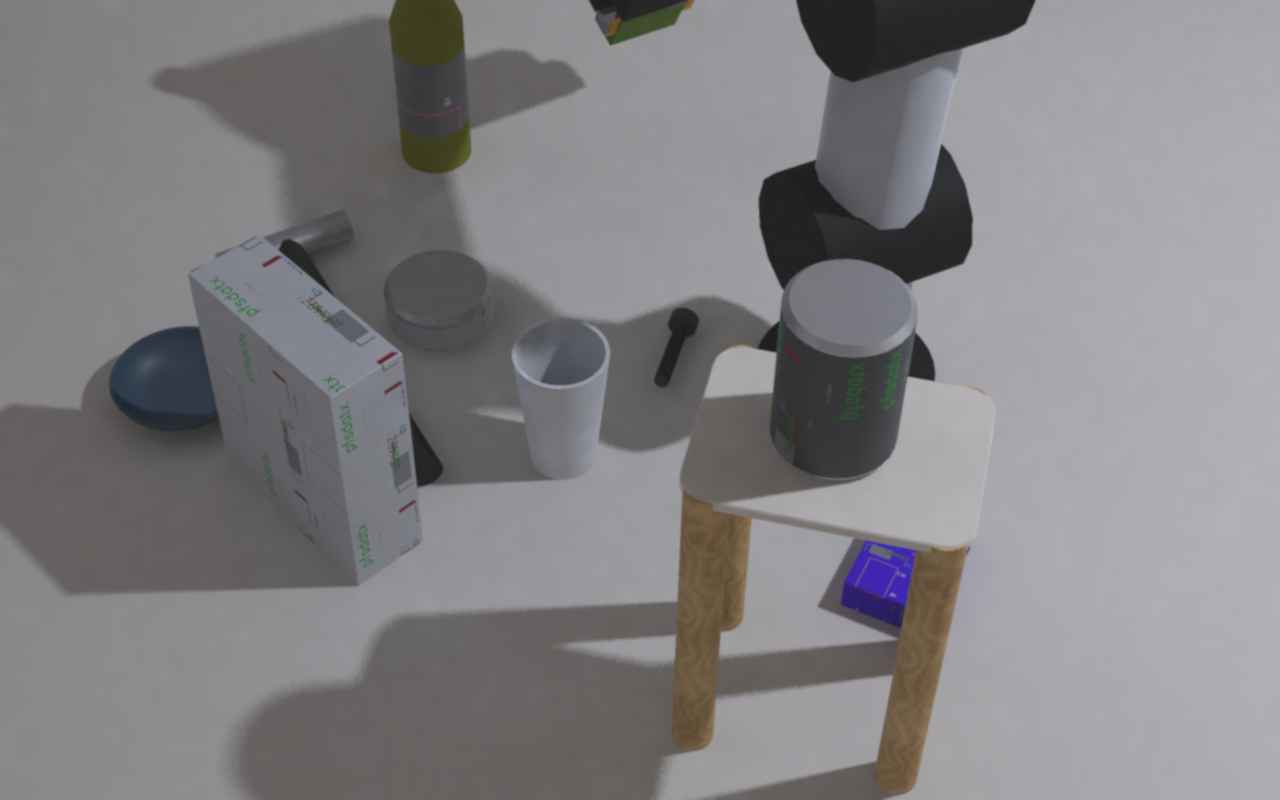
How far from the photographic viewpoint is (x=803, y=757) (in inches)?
51.35

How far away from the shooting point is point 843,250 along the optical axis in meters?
1.33

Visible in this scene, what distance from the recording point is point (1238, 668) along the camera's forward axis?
135.6 centimetres

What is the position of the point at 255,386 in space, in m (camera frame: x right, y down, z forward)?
(-0.260, -0.009, 1.337)

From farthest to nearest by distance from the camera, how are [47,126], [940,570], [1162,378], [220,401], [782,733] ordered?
[47,126], [1162,378], [220,401], [782,733], [940,570]

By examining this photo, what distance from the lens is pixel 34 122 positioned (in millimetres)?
1727

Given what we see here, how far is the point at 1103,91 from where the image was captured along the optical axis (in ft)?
5.82

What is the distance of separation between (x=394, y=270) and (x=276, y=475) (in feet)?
0.76

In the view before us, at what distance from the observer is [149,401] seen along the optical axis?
1503 mm

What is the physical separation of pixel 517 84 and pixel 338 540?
55.8 cm

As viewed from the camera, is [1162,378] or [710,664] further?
[1162,378]

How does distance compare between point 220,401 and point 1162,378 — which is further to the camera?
point 1162,378

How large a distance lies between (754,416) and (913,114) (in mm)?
240

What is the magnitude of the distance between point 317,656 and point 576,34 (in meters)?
0.71

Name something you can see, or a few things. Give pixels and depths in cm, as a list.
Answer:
- can (841, 368): 105.4 cm
- cup (567, 408): 139.2 cm

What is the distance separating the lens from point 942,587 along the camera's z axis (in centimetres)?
112.0

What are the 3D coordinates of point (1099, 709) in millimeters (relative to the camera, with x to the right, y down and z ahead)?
(310, 209, 1332)

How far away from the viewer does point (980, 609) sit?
54.61 inches
